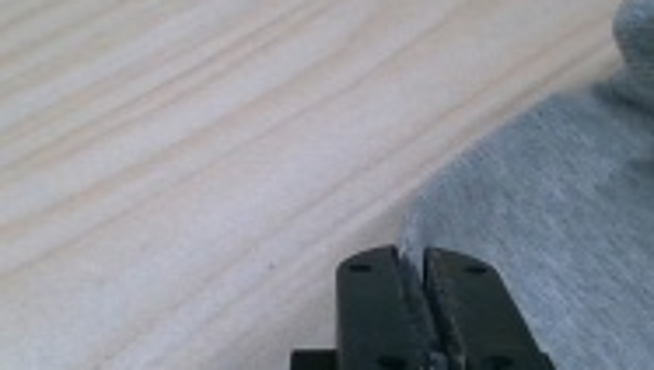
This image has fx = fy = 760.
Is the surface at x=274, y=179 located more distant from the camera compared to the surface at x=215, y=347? Yes.
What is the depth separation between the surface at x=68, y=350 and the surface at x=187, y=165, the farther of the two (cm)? 2.5
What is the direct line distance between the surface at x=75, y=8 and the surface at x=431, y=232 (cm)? 10.2
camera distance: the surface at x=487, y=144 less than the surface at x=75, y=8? Yes.
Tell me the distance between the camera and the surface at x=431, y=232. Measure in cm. 12.6
